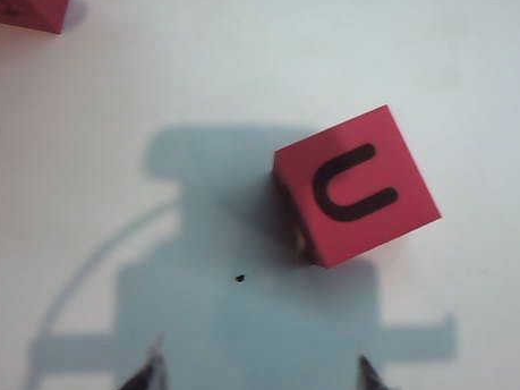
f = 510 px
> Give me the fingertip distance to the red block near (354, 185).
A) 266 mm B) 113 mm C) 173 mm D) 409 mm
B
